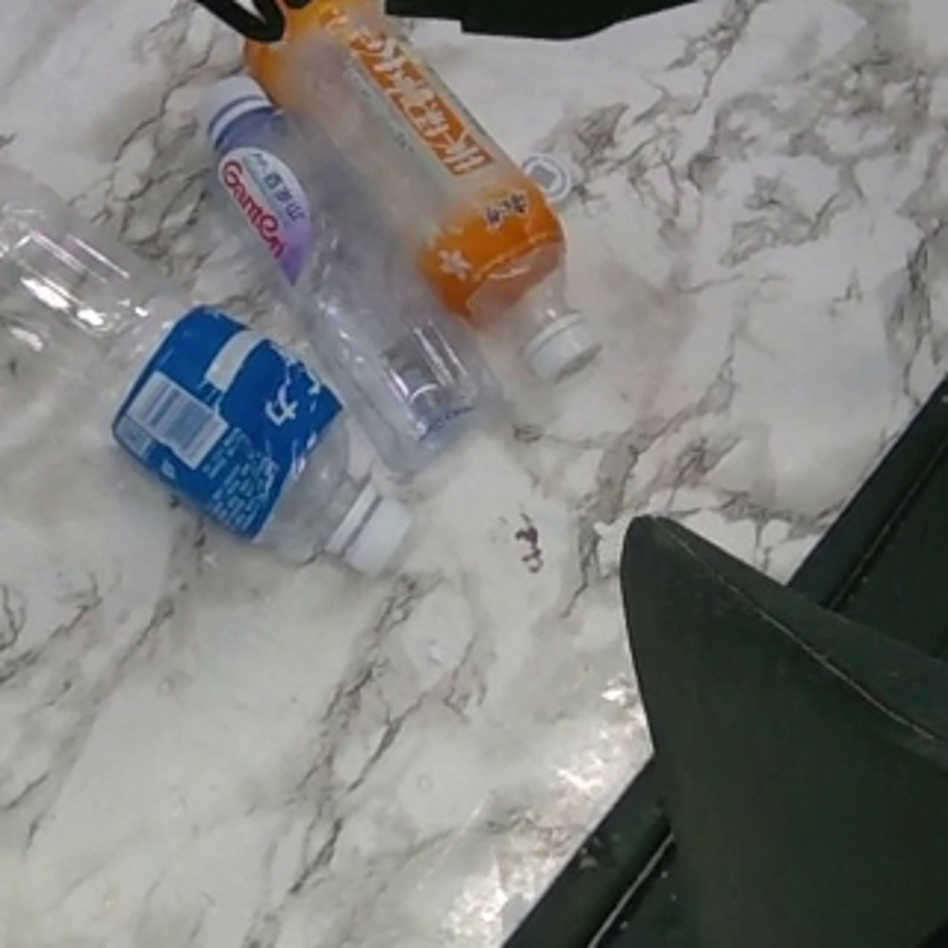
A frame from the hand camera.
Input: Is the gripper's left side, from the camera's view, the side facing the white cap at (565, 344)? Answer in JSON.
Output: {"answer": "no"}
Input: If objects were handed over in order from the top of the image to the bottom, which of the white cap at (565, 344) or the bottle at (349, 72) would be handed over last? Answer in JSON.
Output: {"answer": "the white cap"}
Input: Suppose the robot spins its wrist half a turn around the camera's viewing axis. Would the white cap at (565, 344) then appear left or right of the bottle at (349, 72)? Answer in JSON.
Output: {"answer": "left"}
